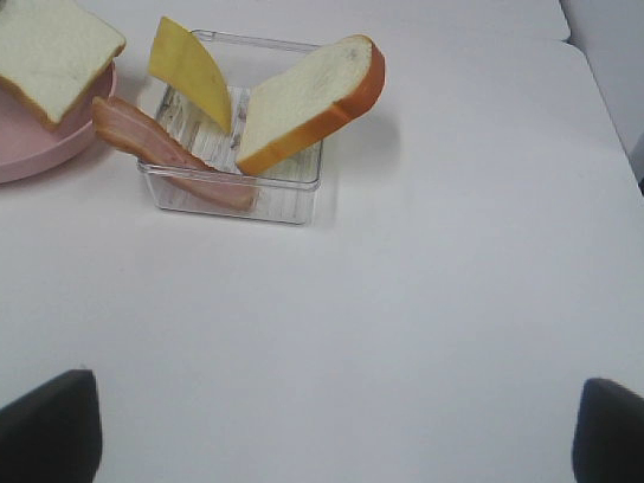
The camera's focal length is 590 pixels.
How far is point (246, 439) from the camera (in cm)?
34.9
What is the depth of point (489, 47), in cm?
64.0
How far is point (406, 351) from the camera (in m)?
0.396
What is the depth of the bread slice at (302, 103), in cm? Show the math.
Real size ≈ 13.0 cm
Edges: (240, 141), (382, 56)
Size in the image = sqrt((382 - 240)^2 + (141 - 56)^2) = 165 px
Depth = focal length * real size / size in the image = 590 * 13.0 / 165 = 46.5 cm
